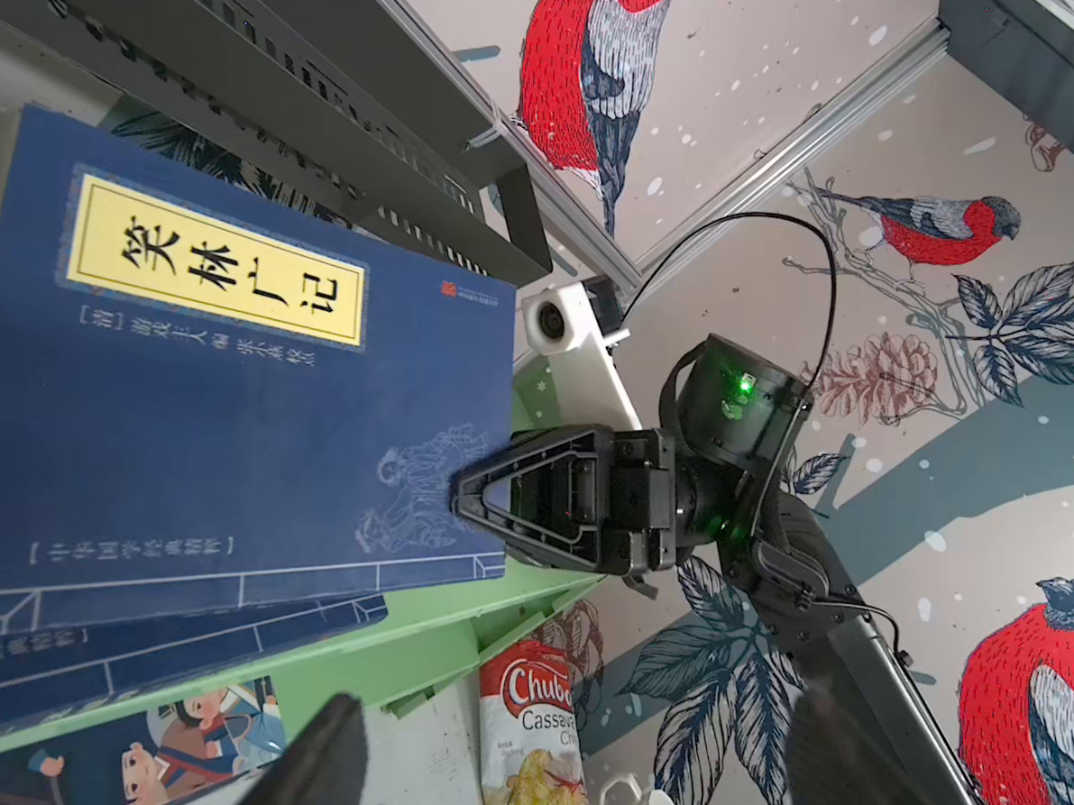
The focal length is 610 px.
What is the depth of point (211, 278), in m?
0.194
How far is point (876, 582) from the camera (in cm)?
75.2
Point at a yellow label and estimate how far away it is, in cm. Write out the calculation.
Position in the image: (147, 250)
Edges: (209, 312), (231, 224)
Size in the image = √((231 - 209)² + (312 - 224)²) = 91 px
True size ≈ 2.9 cm
Distance from the camera = focal length × true size / size in the image = 610 × 2.9 / 91 = 19.4 cm
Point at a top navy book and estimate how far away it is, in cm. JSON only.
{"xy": [237, 380], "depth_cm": 19.6}
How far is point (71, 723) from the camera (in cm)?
16.9
